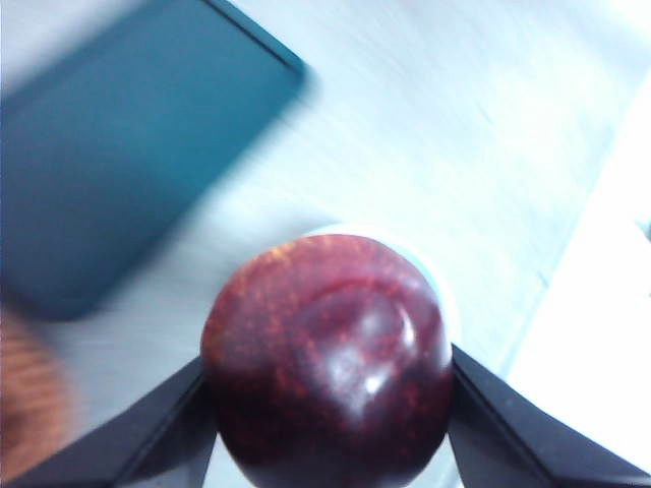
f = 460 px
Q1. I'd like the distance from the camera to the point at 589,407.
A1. 36.4 centimetres.

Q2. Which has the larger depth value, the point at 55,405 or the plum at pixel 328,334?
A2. The point at 55,405.

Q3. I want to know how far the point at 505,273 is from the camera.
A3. 38.0 centimetres.

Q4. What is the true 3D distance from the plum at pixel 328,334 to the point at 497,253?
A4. 33.2 centimetres.

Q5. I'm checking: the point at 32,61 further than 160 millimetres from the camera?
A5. Yes.

